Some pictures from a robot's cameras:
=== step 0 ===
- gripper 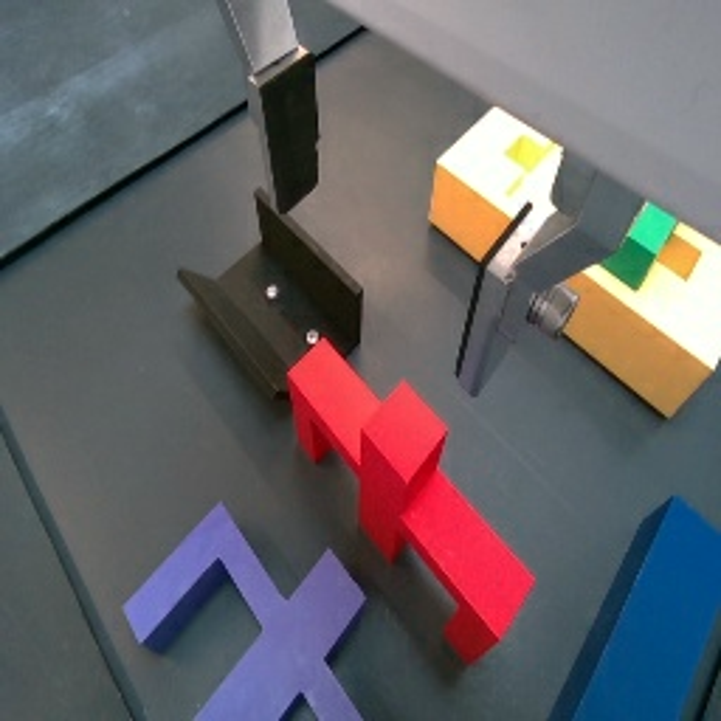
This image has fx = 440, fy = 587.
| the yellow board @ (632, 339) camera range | 31.5 cm. |
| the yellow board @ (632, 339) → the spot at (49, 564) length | 40.4 cm. |
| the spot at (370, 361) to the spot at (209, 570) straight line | 16.4 cm. |
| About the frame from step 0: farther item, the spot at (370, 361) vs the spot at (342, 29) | The spot at (342, 29). |
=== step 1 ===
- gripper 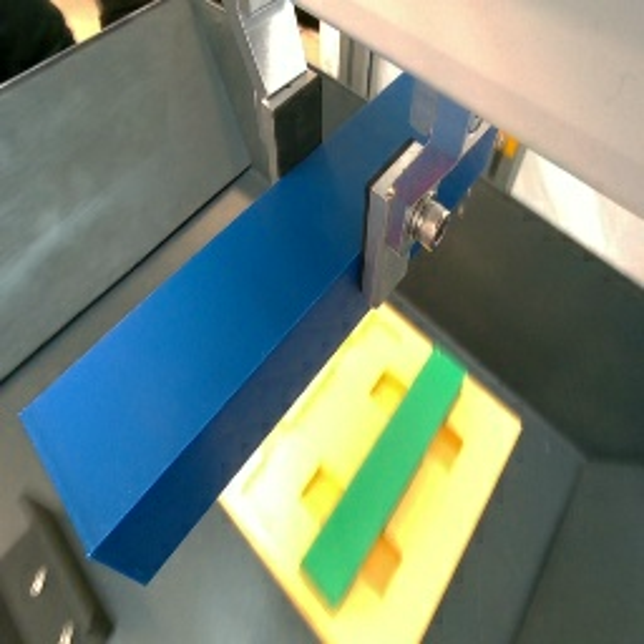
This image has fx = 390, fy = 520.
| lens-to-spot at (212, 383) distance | 10.1 cm. |
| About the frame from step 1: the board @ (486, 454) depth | 36.7 cm. |
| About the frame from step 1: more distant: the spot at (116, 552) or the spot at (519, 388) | The spot at (519, 388). |
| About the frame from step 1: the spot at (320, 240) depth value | 12.4 cm. |
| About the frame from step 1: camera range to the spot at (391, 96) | 15.9 cm. |
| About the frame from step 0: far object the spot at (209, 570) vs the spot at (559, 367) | The spot at (559, 367). |
